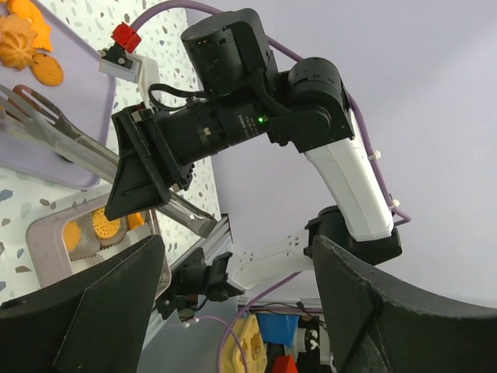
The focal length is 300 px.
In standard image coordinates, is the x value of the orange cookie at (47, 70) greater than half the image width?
No
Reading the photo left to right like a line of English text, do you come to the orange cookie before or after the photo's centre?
Before
